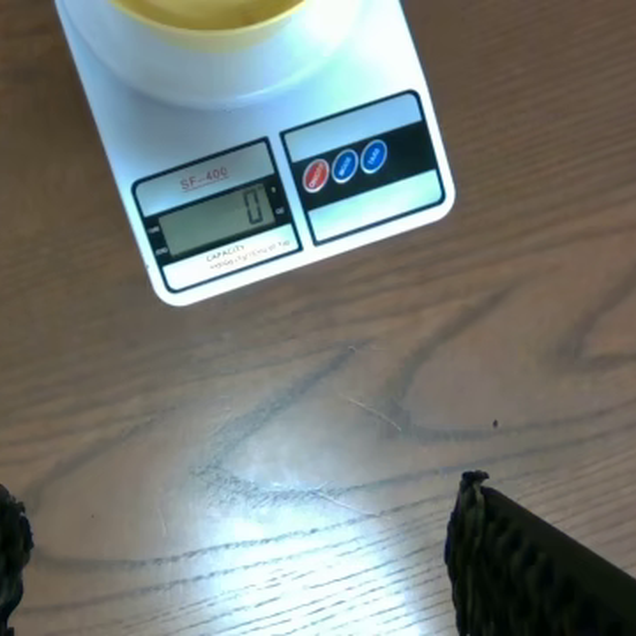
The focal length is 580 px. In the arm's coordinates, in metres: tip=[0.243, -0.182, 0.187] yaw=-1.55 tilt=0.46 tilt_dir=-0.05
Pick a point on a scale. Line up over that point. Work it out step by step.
Scale: at (292, 174)
Going straight down, the gripper lands at: (223, 385)
Error right in the image ≈ 0.030 m
Error up in the image ≈ 0.101 m
Image right, in the arm's axes = (cos(yaw), sin(yaw)) = (cos(-1.55), sin(-1.55)) = (0.021, -1.000)
Image up, in the arm's axes = (-sin(yaw), cos(yaw)) = (1.000, 0.021)
Move = error right × image right + error up × image up = 0.030 × (0.021, -1.000) + 0.101 × (1.000, 0.021) = (0.102, -0.028) m
Target = tip + move = (0.243, -0.182) + (0.102, -0.028) = (0.345, -0.210) m
Distance to move = √(0.102² + (-0.028)²) = 0.106 m
Already lined up (within 0.02 m)? 0.106 ≥ 0.02, so no
